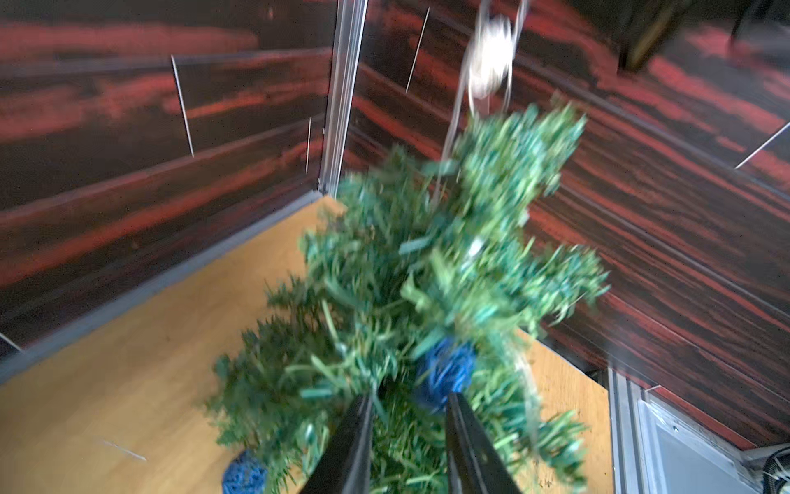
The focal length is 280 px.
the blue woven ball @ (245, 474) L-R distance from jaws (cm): 10.9 left
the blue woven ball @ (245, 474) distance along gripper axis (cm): 4.1
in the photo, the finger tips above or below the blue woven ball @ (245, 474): above
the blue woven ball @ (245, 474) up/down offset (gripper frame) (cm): 12.4 down
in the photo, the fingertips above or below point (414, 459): above
